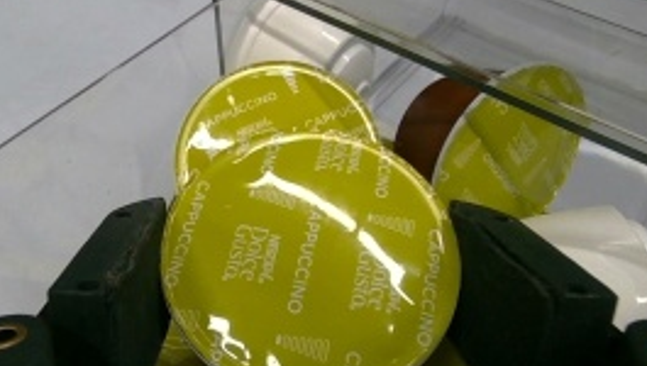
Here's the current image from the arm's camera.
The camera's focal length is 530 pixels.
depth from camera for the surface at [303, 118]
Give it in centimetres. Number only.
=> 12.0
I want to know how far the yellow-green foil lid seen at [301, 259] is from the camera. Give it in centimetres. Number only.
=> 8.0
